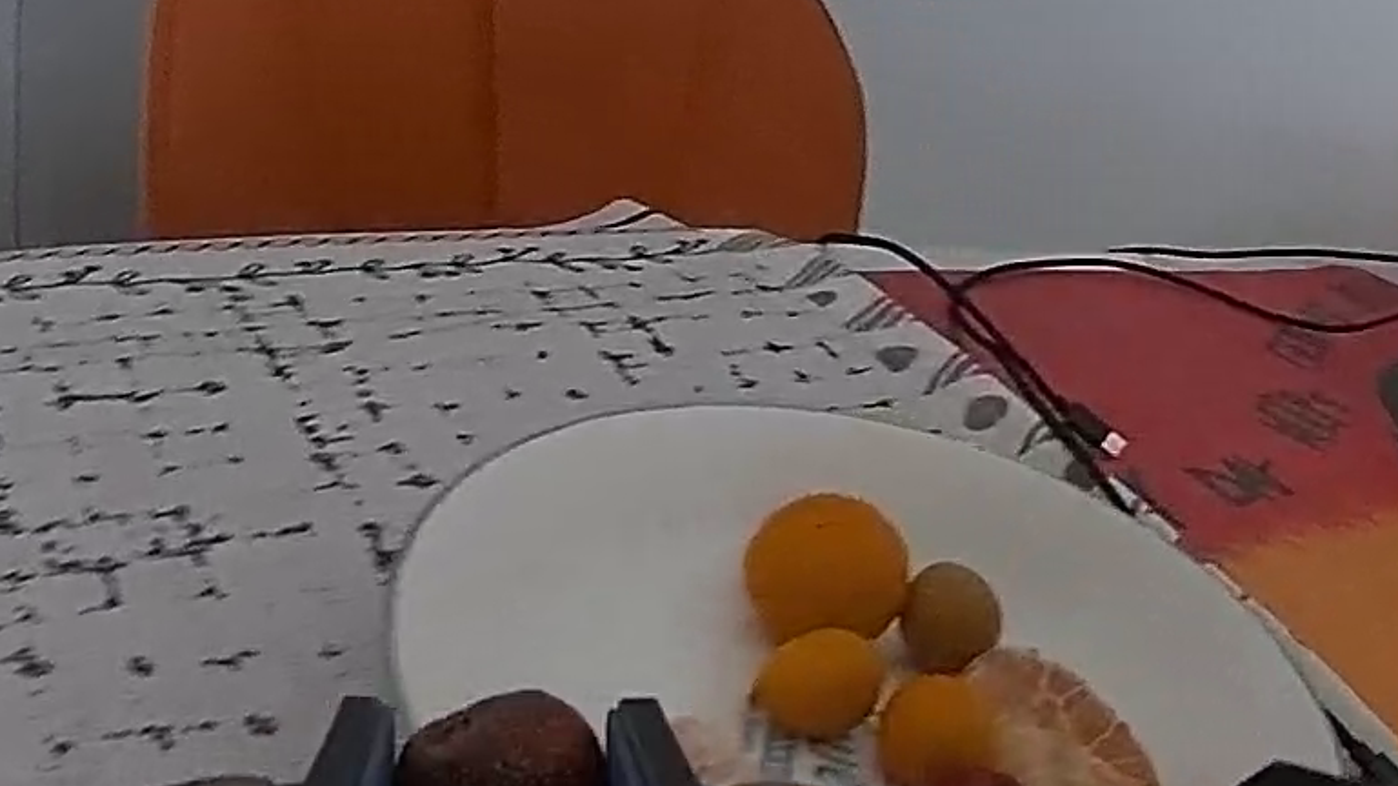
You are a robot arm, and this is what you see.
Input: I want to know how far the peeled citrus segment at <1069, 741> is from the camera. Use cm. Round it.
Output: I'd estimate 27 centimetres.
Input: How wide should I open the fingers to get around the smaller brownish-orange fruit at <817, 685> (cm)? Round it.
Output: Around 3 centimetres across.
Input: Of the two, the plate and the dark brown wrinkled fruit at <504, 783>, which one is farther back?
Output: the plate
